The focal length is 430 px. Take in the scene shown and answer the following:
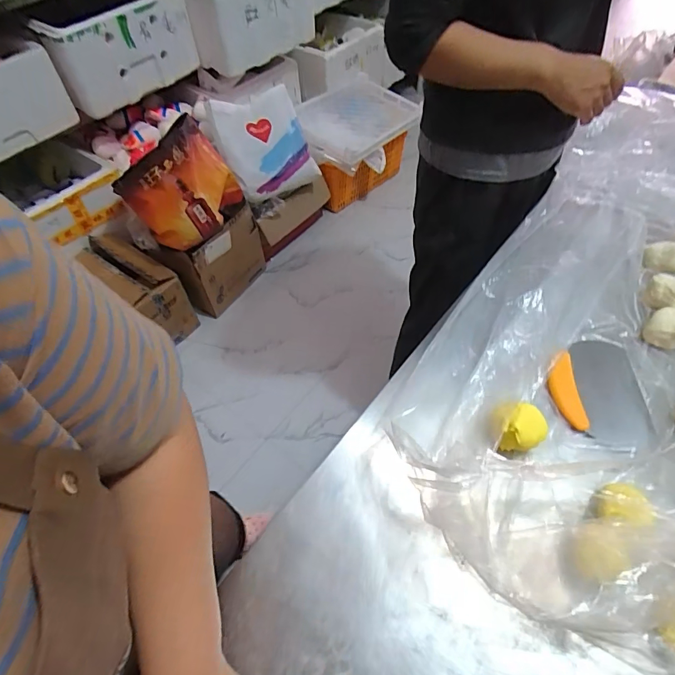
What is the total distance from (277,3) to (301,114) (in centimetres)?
49.2

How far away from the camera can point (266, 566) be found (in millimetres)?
456

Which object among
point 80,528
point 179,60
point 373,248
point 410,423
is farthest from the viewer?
point 373,248

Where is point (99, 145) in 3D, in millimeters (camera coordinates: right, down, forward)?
(-858, -692, 1545)

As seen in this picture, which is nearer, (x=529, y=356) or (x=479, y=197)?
(x=529, y=356)

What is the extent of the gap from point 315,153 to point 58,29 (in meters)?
0.900

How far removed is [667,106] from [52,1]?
1.705m

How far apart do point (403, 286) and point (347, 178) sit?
590 mm

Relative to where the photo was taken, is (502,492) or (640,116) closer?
(502,492)

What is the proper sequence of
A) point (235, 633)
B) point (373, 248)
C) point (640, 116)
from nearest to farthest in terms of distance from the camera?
1. point (235, 633)
2. point (640, 116)
3. point (373, 248)

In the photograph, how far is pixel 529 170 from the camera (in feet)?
2.454

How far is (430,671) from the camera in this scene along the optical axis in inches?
15.59

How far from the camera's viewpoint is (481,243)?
0.857 m

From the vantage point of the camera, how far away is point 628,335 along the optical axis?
23.75 inches

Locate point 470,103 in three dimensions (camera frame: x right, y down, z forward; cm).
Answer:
(21.1, -37.1, 67.8)

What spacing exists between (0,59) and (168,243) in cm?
70.1

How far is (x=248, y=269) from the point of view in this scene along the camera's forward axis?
5.602 feet

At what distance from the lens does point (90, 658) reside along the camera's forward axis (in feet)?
0.671

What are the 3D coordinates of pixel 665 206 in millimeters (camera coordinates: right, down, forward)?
(538, -215, 701)

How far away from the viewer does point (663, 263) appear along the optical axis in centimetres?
66.3

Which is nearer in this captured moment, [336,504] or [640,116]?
[336,504]

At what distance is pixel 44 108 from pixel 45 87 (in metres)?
0.073

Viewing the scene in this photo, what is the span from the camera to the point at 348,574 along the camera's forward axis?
0.450 metres
